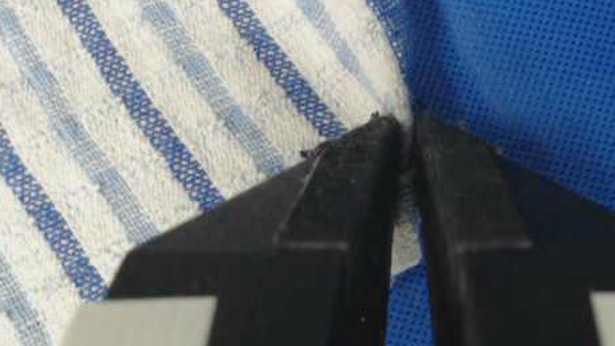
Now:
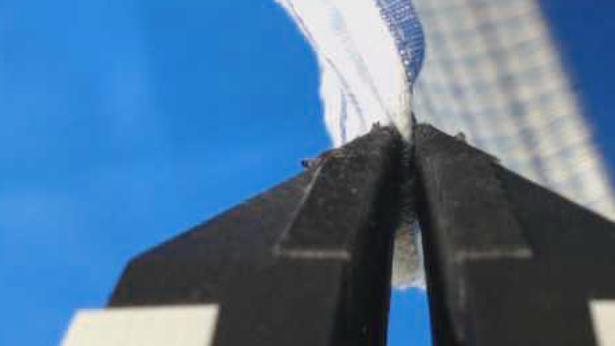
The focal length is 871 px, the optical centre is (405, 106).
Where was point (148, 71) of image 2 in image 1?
out of view
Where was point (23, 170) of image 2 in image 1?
out of view
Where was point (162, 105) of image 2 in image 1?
out of view
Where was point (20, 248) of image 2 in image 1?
out of view
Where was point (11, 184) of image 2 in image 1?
out of view
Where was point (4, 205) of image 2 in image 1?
out of view
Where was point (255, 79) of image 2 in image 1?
out of view
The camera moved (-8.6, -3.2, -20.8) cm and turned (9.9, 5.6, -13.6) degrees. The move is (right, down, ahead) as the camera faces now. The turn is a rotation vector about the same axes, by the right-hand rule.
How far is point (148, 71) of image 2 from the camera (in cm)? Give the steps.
Same point in image 1: out of view, so can't triangulate
Depth: about 37.8 cm
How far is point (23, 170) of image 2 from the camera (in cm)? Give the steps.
Same point in image 1: out of view, so can't triangulate
Depth: about 36.0 cm
